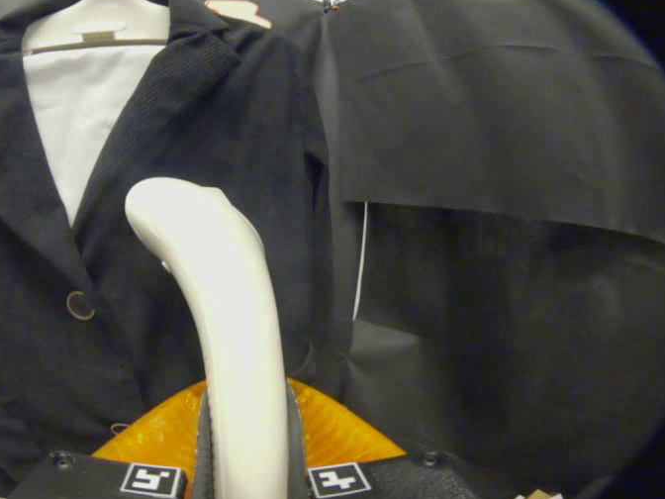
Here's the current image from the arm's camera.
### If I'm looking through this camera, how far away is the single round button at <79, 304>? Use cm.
About 14.7 cm.

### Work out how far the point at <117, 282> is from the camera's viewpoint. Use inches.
Its depth is about 6.5 in.

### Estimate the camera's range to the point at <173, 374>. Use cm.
It's roughly 19.1 cm from the lens.

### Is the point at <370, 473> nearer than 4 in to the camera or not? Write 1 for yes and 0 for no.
1

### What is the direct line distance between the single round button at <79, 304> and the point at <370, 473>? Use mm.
Around 189 mm, point to point.

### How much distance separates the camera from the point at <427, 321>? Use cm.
Around 73.8 cm.

